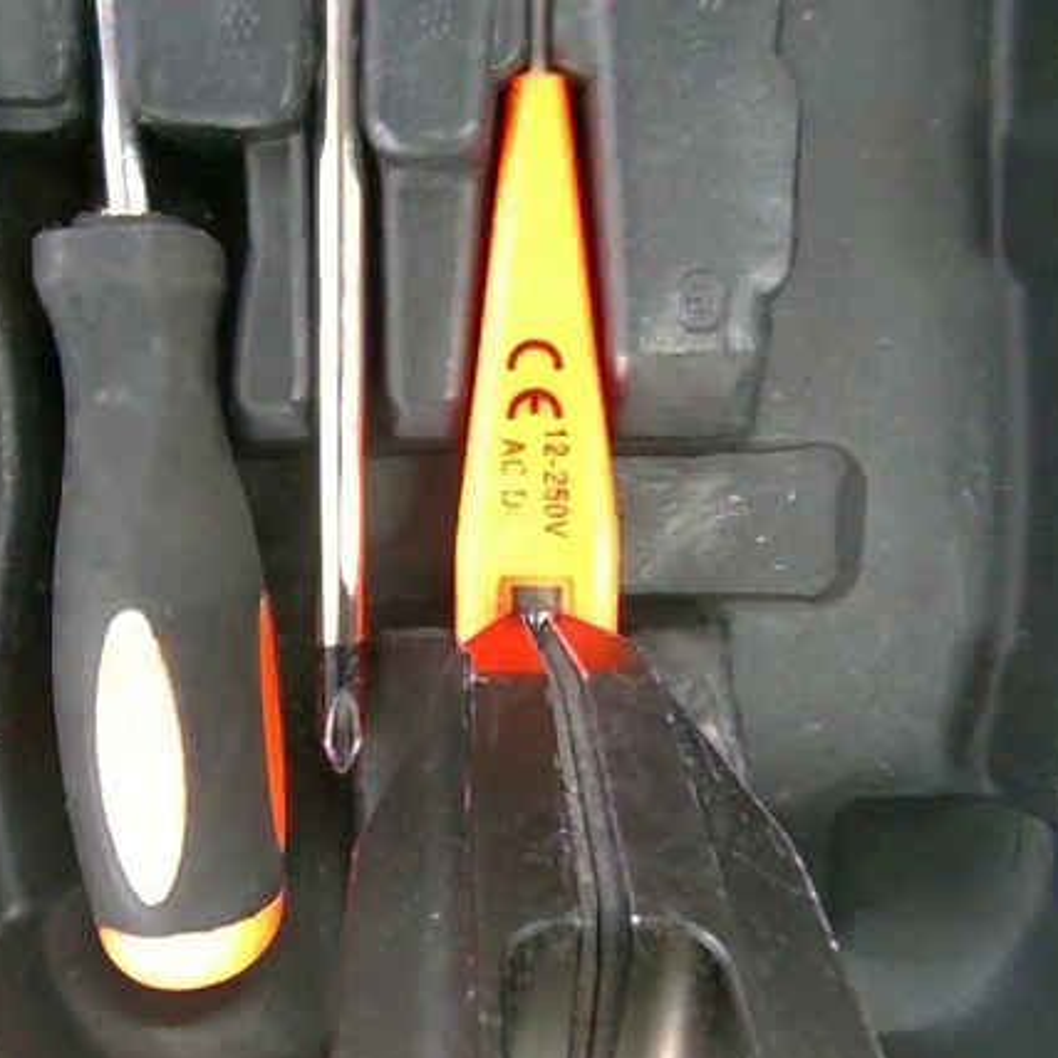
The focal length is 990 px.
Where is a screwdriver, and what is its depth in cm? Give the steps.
Location: (164, 642)
Edge pixels: (127, 106), (186, 991)
Size in pixels = √((186 - 127)² + (991 - 106)²) = 887 px
True size ≈ 8.7 cm
Depth = focal length · true size / size in pixels = 990 · 8.7 / 887 = 9.7 cm
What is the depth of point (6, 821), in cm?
10.0
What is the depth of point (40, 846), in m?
0.103
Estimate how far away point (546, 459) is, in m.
0.098
